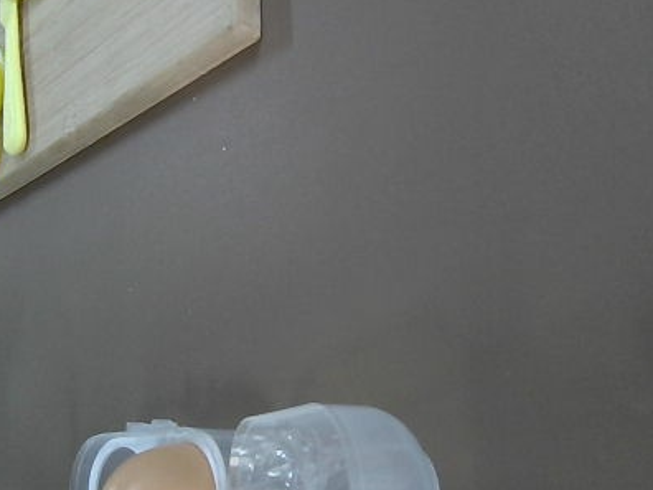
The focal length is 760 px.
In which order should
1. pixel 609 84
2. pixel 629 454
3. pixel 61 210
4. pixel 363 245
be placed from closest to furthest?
pixel 629 454 < pixel 609 84 < pixel 363 245 < pixel 61 210

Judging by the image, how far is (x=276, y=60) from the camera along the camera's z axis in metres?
0.332

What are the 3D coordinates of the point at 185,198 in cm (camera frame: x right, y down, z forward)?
(-6.8, -2.2, 36.5)

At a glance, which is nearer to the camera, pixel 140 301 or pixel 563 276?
pixel 563 276

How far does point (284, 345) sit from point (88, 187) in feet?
0.636

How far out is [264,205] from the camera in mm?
323

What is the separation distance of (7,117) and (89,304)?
14.0 centimetres

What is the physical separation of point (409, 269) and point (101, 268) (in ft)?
0.696

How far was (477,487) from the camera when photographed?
0.231 m

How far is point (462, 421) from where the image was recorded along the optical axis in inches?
9.41

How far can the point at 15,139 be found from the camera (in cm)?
45.7

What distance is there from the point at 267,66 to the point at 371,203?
0.094 meters

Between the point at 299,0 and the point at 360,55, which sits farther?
the point at 299,0

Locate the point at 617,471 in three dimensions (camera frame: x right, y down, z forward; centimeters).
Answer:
(7.7, 6.0, 20.4)

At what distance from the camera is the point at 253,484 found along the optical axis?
0.211 meters

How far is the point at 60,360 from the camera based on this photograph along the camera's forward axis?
428mm

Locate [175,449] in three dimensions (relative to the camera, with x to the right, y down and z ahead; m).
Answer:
(-0.049, 0.066, 0.244)

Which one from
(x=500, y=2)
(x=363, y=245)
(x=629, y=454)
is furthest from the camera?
(x=363, y=245)

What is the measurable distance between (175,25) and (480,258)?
0.659ft

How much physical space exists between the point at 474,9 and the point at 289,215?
0.349ft

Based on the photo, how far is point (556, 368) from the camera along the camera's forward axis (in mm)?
221

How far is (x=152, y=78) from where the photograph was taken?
0.373 m

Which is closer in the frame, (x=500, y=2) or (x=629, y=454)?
(x=629, y=454)
